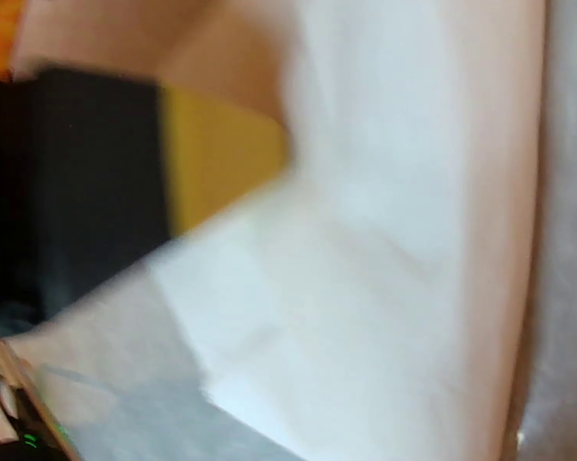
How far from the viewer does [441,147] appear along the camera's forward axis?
101 millimetres

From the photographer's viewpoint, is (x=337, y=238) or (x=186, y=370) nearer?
(x=337, y=238)

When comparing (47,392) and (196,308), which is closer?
(196,308)

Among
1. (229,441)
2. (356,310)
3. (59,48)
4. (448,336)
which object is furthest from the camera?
(59,48)

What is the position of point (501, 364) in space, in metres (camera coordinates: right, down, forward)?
(0.042, 0.026, 0.093)

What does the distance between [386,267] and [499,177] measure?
33 mm

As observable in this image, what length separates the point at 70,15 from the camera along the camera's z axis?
320 mm

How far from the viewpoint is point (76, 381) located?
0.917ft

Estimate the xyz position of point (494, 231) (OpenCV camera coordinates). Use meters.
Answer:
(0.039, -0.001, 0.094)

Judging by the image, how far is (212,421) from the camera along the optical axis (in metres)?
0.171

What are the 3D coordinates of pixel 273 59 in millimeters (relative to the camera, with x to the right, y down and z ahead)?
(-6, -51, 148)

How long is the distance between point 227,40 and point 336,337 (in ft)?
0.347

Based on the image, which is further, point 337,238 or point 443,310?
point 337,238

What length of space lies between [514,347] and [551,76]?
0.055 meters

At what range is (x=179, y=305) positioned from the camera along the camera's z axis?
0.591ft

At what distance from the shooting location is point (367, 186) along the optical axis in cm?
11.7

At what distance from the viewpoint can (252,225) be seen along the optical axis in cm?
14.8

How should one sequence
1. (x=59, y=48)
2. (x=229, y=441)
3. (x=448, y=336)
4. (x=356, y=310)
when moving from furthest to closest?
1. (x=59, y=48)
2. (x=229, y=441)
3. (x=356, y=310)
4. (x=448, y=336)

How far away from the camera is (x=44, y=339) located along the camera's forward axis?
1.078 feet

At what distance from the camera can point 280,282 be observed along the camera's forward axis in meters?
0.140

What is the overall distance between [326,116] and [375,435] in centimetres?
7.8

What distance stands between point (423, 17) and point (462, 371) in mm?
76

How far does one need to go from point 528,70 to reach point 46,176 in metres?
0.100
